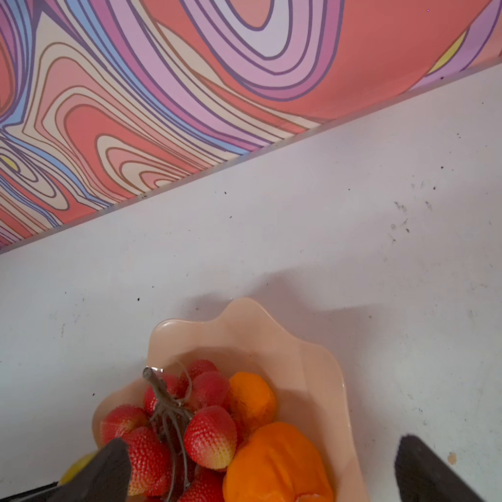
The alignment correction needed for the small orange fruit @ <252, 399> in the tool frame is 4 mm left and 133 mm down.
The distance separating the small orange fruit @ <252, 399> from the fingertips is 194 mm.
